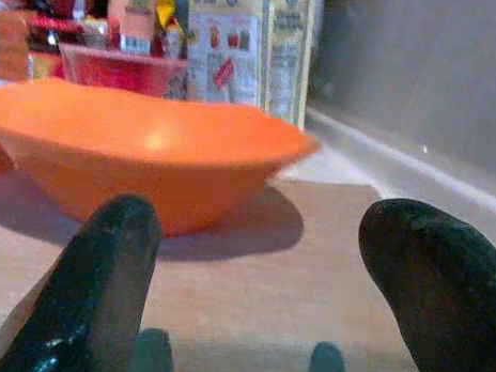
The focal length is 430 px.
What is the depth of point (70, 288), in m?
0.064
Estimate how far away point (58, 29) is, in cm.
47.7
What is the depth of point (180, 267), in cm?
19.2
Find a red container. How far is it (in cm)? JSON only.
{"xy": [150, 75], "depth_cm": 40.6}
